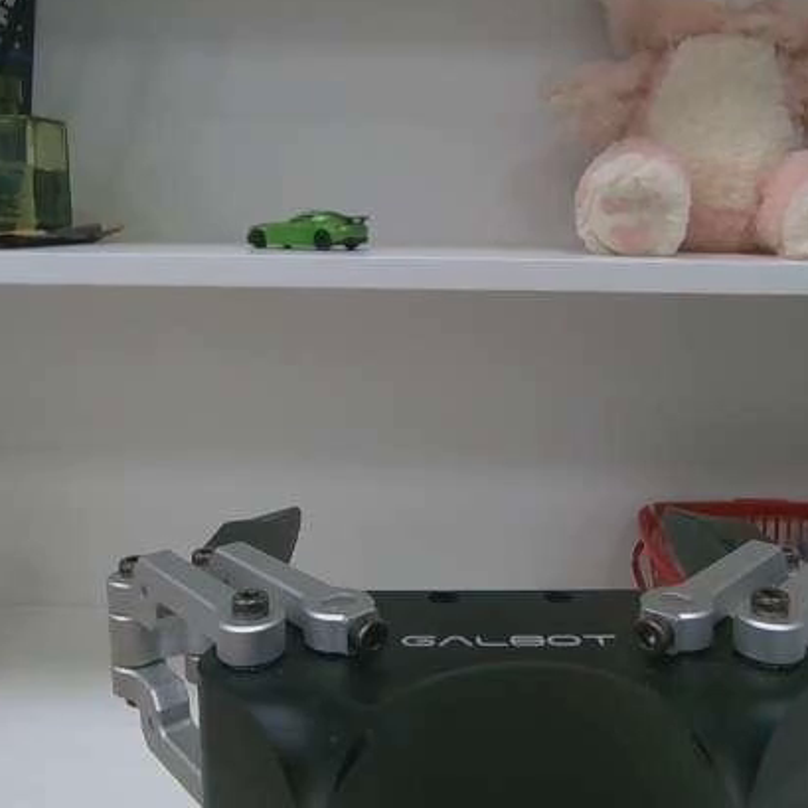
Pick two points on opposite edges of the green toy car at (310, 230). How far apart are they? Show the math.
Physical size ~ 8.1 cm
Edges: (247, 230), (368, 230)
Apparent size = 368 - 247 = 121 px
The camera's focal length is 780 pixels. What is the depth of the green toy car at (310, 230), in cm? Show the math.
Depth = focal length * physical size / apparent size = 780 * 8.1 / 121 = 52.2 cm
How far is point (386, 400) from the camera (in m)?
0.693
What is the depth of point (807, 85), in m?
0.541
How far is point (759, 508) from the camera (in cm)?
69.8
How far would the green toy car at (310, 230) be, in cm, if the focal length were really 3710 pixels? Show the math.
Depth = focal length * physical size / apparent size = 3710 * 8.1 / 121 = 248.4 cm
